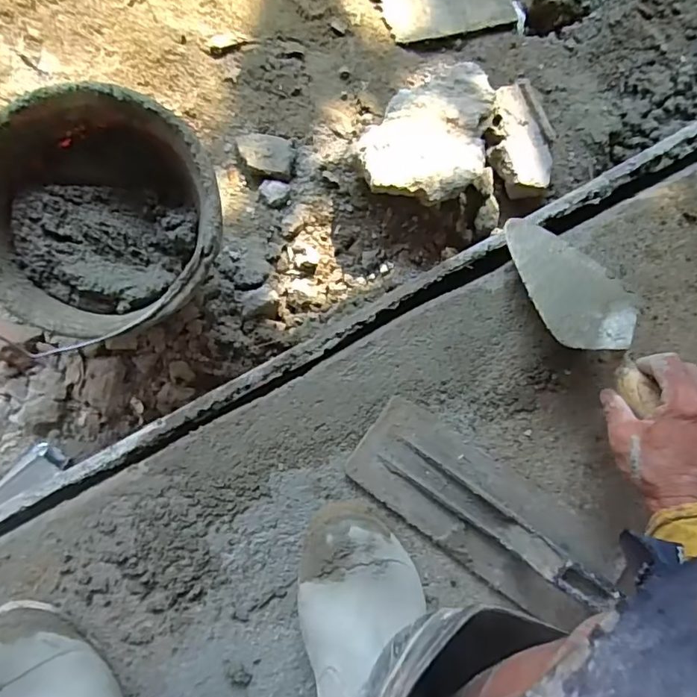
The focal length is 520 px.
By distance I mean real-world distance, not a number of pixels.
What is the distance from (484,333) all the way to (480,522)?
17.8 centimetres

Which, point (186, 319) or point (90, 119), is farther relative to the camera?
point (186, 319)

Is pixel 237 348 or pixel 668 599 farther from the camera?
pixel 237 348

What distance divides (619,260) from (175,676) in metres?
0.574

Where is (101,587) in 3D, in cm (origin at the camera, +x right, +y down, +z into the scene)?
(-21.6, 21.0, 46.6)

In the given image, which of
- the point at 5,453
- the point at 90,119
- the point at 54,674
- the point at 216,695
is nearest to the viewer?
the point at 54,674

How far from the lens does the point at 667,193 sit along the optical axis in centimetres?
51.2

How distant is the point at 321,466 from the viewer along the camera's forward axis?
0.482 meters

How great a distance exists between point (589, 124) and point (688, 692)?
776 millimetres

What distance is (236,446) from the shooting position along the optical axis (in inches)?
18.60

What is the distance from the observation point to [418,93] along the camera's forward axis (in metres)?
0.648

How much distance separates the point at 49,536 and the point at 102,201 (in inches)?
13.78

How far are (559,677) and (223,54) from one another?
735 millimetres

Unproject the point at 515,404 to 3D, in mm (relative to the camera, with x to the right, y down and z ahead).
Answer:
(164, 55, 501)

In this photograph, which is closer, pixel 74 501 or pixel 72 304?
pixel 74 501

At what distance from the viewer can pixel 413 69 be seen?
2.403 ft

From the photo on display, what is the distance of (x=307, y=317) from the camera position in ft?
2.235

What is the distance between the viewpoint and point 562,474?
510 mm

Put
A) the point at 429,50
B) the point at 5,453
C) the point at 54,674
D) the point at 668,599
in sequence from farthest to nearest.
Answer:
the point at 429,50 > the point at 5,453 > the point at 54,674 > the point at 668,599

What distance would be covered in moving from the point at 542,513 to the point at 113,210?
0.562 metres

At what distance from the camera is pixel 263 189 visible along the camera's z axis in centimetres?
67.9

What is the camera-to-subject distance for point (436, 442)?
0.485 m

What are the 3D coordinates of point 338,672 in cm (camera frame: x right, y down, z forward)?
(-0.8, 26.4, 42.5)
